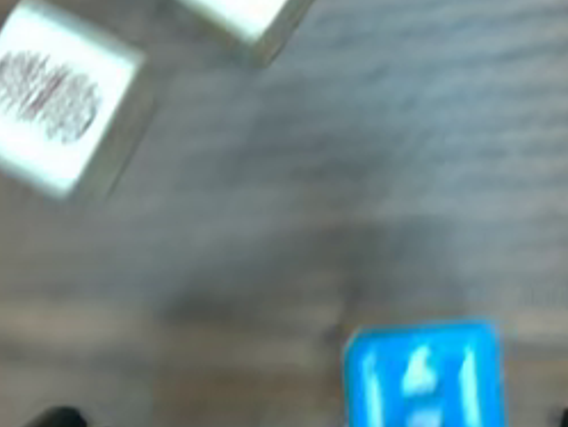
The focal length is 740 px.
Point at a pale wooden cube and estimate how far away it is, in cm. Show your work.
Location: (53, 115)
Endpoints: (20, 178), (99, 31)
Size in the image = √((99 − 20)² + (178 − 31)²) = 167 px
Real size ≈ 3.5 cm
Distance = focal length × real size ÷ size in the image = 740 × 3.5 ÷ 167 = 15.5 cm
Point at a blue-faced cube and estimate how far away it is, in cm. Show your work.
Location: (423, 371)
Endpoints: (347, 410), (499, 397)
Size in the image = √((499 − 347)² + (410 − 397)²) = 153 px
Real size ≈ 3.0 cm
Distance = focal length × real size ÷ size in the image = 740 × 3.0 ÷ 153 = 14.5 cm
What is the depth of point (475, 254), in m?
0.179
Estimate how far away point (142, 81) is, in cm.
16.3
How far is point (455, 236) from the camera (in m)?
0.179
